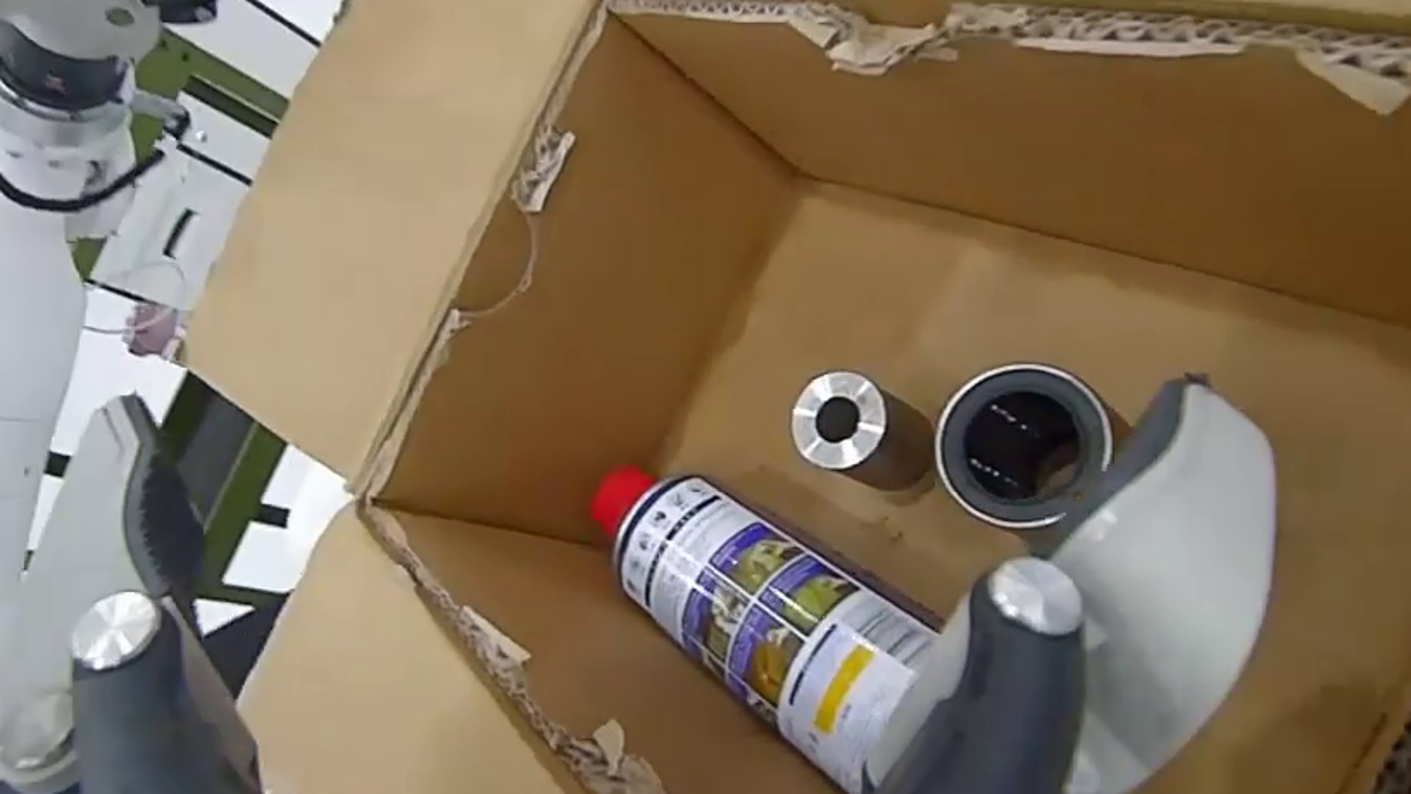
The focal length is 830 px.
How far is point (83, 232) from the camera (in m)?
0.463
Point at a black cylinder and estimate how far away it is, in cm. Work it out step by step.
Position in the image: (1018, 449)
Edge pixels: (972, 515), (1068, 374)
Apparent span = sqrt((1068 - 972)**2 + (515 - 374)**2) = 171 px
Physical span ~ 5.5 cm
Distance from the camera = focal length * physical span / apparent span = 830 * 5.5 / 171 = 26.7 cm
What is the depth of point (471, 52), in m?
0.339
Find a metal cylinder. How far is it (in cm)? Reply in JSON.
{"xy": [846, 432], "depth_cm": 32.5}
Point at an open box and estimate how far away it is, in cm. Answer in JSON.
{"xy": [1082, 194], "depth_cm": 27.2}
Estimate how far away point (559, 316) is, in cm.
36.0
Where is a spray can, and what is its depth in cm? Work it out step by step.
Position in the image: (771, 622)
Edge pixels: (715, 671), (812, 550)
Apparent span = sqrt((812 - 715)**2 + (671 - 550)**2) = 155 px
Physical span ~ 5.8 cm
Distance from the camera = focal length * physical span / apparent span = 830 * 5.8 / 155 = 31.1 cm
